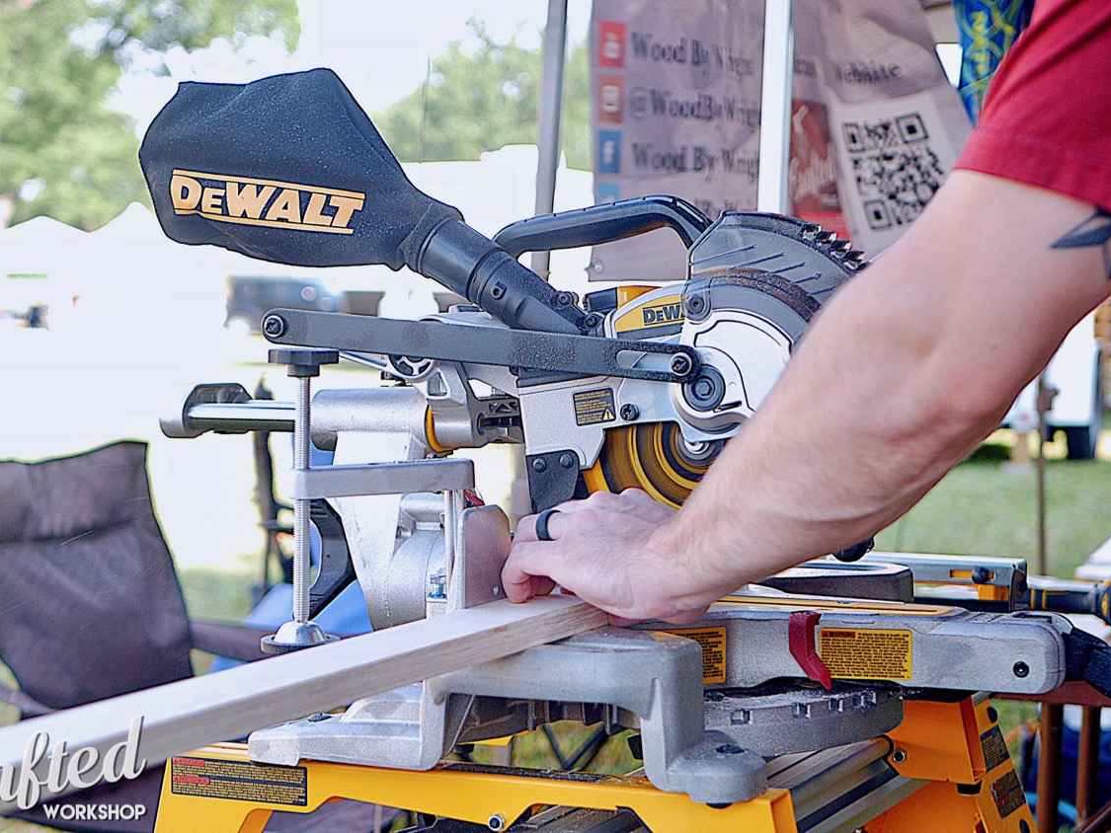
<question>The saw handle grip at (603, 224) — depth (mm)? Return JSON.</question>
<answer>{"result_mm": 1250}</answer>
<question>distance from camera to point (887, 376) (mm)? Return JSON.</question>
<answer>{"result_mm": 912}</answer>
<question>Who's closer to the camera, the black dust bag at (284, 174) or point (788, 447)? Return JSON.</question>
<answer>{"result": "point (788, 447)"}</answer>
<question>What distance separates point (854, 456) from the camera (mm)? Return JSON.</question>
<answer>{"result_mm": 940}</answer>
<question>Give the 3D distance separating the black dust bag at (284, 174) and the saw handle grip at (603, 224). Measure in mm. Return JSON.</question>
<answer>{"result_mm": 207}</answer>
<question>Estimate the distance from the camera to point (365, 163). Measure in mm. Return JSON.</question>
<answer>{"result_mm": 1196}</answer>
<question>Measure how far point (854, 456) and point (788, 447) are from each other. Measure in mm. Return JSON.</question>
<answer>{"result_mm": 36}</answer>
<question>Can you measure point (887, 376) to point (365, 163) (mm)? Return JSON.</question>
<answer>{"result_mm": 414}</answer>
